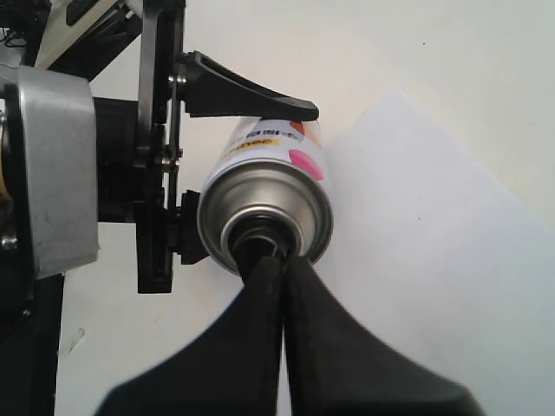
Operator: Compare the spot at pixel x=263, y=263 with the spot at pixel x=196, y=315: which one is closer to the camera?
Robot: The nearer one is the spot at pixel x=263, y=263.
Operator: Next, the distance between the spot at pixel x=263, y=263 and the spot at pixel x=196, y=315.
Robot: Approximately 0.287 m.
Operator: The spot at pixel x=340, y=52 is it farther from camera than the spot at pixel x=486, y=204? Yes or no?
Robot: yes
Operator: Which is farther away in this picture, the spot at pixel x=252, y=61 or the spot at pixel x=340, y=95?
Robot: That would be the spot at pixel x=252, y=61.
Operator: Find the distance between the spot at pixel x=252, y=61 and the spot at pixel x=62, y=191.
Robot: About 0.381 m.
